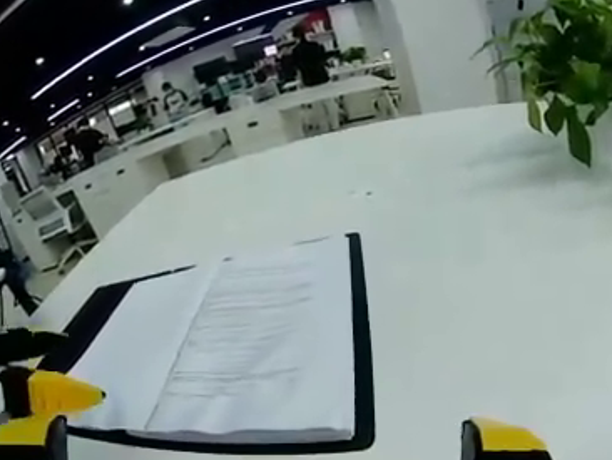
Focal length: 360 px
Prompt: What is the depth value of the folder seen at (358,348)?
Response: 0.31 m

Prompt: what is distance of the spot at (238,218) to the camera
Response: 0.68 m

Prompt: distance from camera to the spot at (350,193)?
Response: 0.64 m

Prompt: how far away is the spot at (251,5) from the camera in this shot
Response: 5.54 m

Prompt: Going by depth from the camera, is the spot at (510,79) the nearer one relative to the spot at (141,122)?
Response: yes

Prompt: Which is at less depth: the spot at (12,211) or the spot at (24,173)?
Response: the spot at (12,211)

